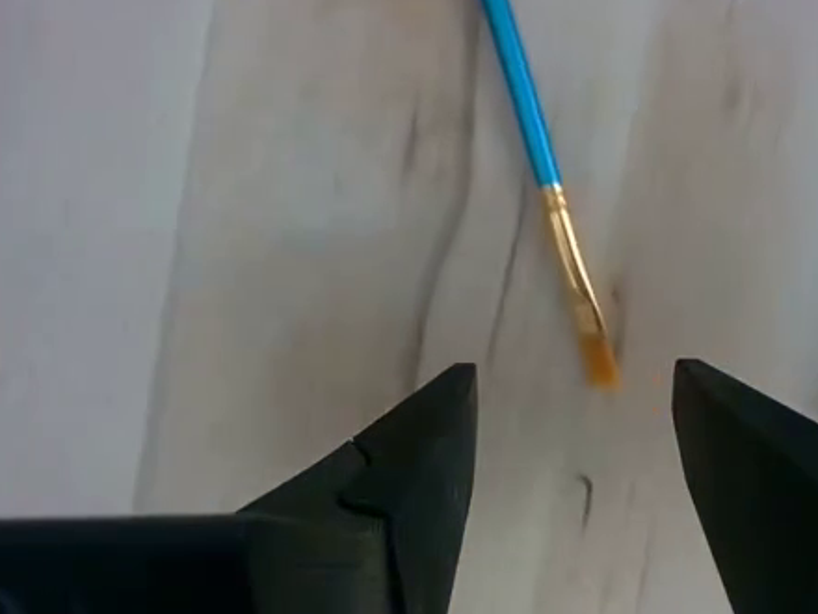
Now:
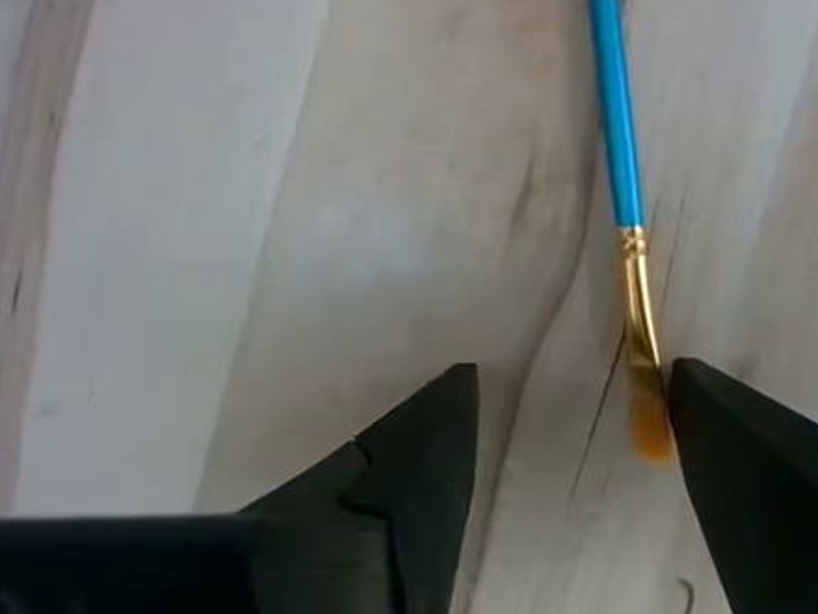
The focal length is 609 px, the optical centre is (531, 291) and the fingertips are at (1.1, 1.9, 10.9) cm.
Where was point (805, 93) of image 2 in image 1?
[655, 36]
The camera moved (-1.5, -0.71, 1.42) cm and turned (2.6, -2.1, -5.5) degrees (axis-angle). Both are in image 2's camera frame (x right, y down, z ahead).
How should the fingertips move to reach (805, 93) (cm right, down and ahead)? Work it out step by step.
In image 1: (655, 36)
Lens distortion: small
Without the rotation = (655, 36) rotated by (-2.6, 2.1, 5.5) degrees = (698, 80)
Parallax in x = 698 - 805 = -107 px
Pixels from centre = 698 - 531 = 167 px
Depth = (focal length · move right - pixels from centre · move ahead) / parallax = (609 · (-1.5) - 167 · 1.42) / (-107) = (-913.5 - 237.14) / (-107) = -1150.64 / (-107) = 10.8 cm
Right of the camera = (x - centre x) · depth / focal length = (805 - 531) · 10.8 / 609 = 4.9 cm
Down from the camera = (y - centre y) · depth / focal length = (93 - 291) · 10.8 / 609 = -3.5 cm
Offset = (right, down, depth) - fingertips = (4.9, -3.5, 10.8) - (1.1, 1.9, 10.9) = (3.8, -5.4, -0.1) cm
Between the fingers? no
